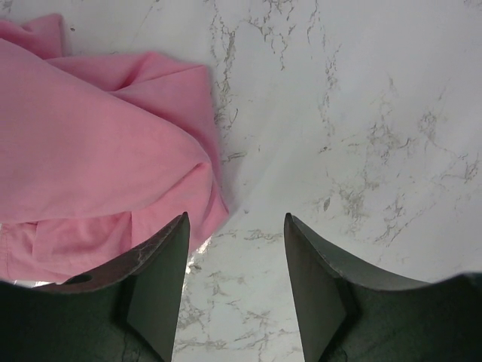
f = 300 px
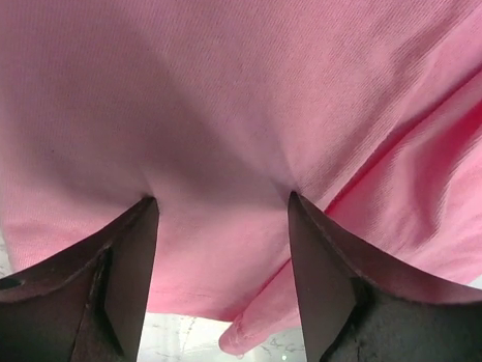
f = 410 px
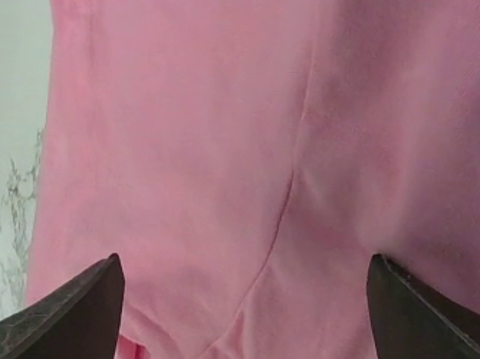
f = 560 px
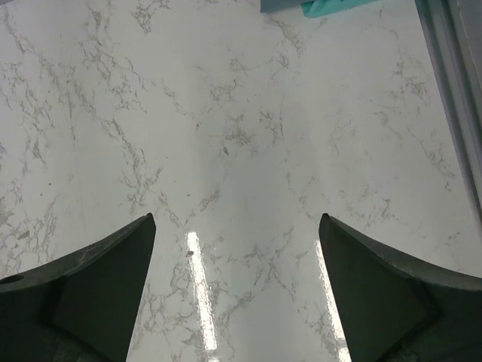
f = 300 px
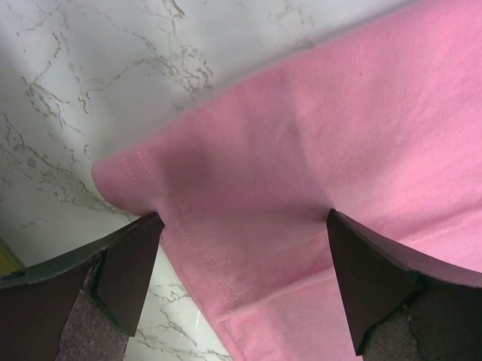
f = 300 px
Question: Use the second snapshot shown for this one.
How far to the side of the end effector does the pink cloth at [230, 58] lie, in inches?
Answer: 0.1 right

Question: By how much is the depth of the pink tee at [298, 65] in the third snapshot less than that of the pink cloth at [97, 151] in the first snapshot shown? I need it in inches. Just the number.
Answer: 3.0

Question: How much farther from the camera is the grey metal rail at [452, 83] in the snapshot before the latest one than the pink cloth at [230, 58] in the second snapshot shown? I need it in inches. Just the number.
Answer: 10.1

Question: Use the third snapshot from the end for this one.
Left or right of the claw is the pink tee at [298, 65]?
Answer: right

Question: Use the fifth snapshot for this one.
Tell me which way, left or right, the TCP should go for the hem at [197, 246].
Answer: left

